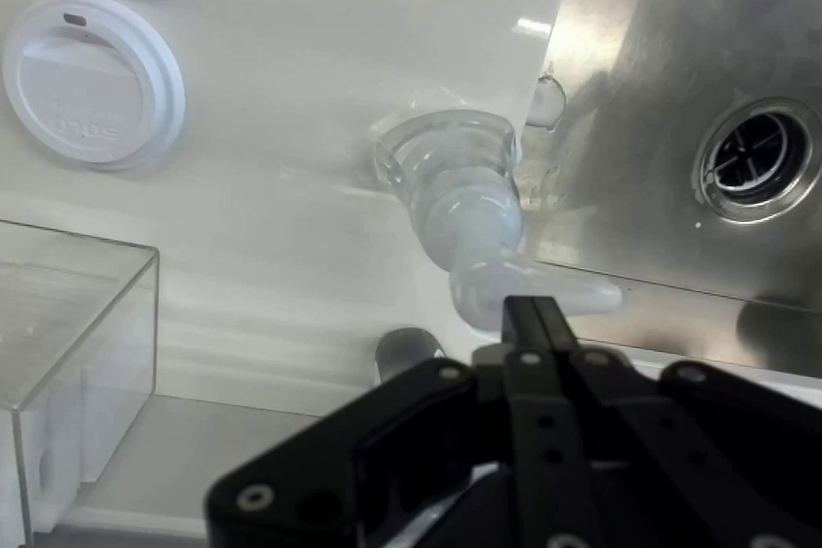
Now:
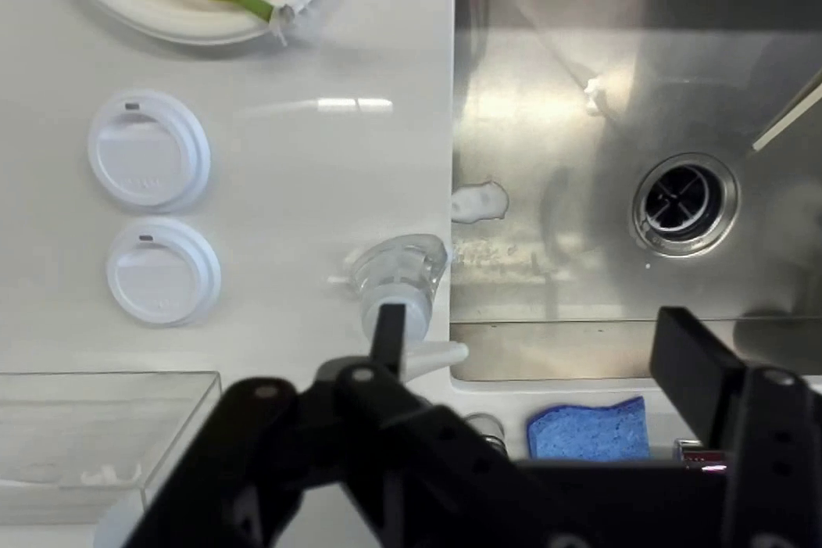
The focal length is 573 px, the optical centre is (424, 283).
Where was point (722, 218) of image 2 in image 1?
[795, 186]
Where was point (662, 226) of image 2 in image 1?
[721, 182]
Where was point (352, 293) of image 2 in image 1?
[369, 177]
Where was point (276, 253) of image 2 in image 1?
[273, 95]
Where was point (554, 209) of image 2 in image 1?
[611, 133]
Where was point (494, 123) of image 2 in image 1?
out of view
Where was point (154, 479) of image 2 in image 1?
[39, 395]
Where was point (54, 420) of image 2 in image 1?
out of view
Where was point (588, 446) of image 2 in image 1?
hidden
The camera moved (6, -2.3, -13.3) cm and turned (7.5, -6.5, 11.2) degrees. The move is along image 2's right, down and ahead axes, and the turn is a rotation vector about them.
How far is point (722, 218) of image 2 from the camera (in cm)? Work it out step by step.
Match in image 1: (795, 186)
Lens distortion: small
Corrected for the turn = (795, 186) rotated by (-7.5, 6.5, -11.2) degrees = (864, 176)
Parallax in x = 864 - 722 = 142 px
Pixels from centre = 864 - 424 = 440 px
Depth = (focal length × move right - pixels from centre × move ahead) / parallax = (573 × 6 - 440 × (-13.3)) / 142 = (3438 - (-5852)) / 142 = 9290 / 142 = 65.4 cm
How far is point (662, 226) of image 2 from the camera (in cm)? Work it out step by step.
Match in image 1: (721, 182)
Lens distortion: small
Corrected for the turn = (721, 182) rotated by (-7.5, 6.5, -11.2) degrees = (781, 189)
Parallax in x = 781 - 662 = 119 px
Pixels from centre = 781 - 424 = 357 px
Depth = (focal length × move right - pixels from centre × move ahead) / parallax = (573 × 6 - 357 × (-13.3)) / 119 = (3438 - (-4748.1)) / 119 = 8186.1 / 119 = 68.8 cm
